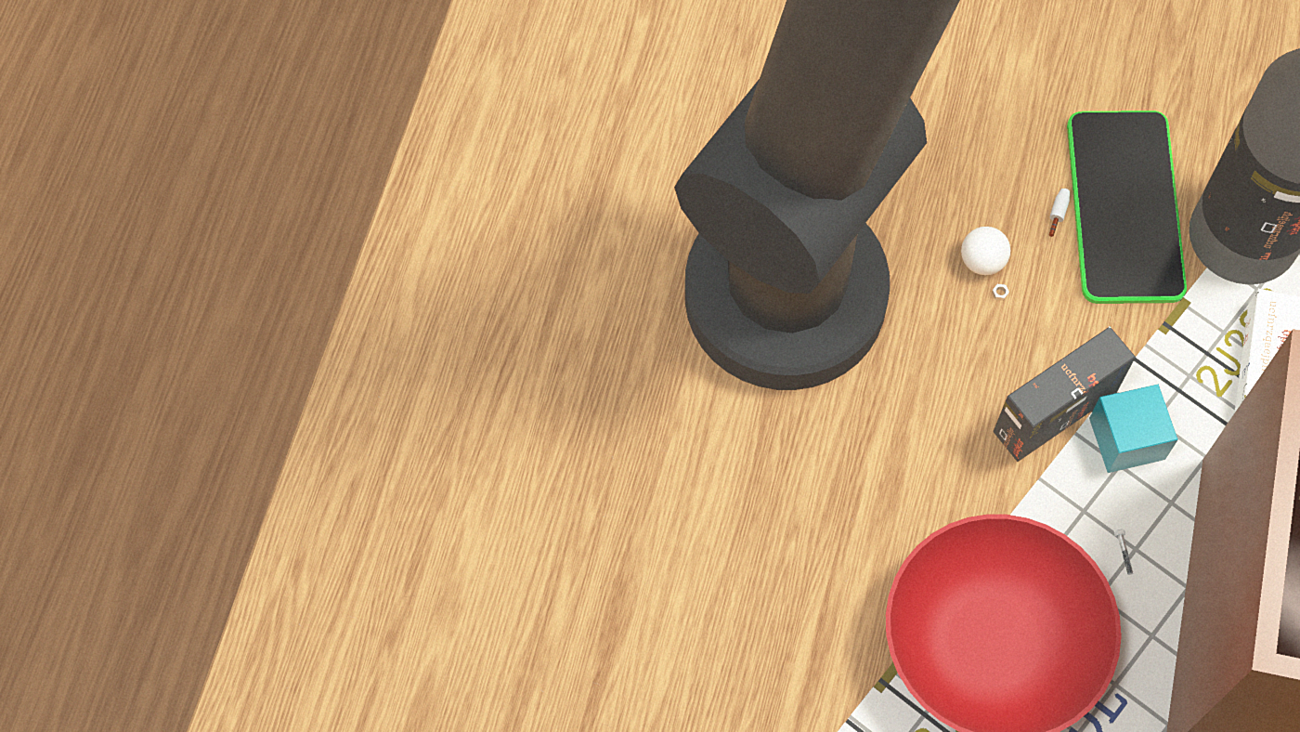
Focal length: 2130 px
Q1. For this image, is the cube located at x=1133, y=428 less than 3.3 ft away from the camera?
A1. Nope

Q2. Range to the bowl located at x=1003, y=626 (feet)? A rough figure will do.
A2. 4 ft

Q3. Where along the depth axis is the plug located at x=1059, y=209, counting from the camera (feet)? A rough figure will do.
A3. 5 ft

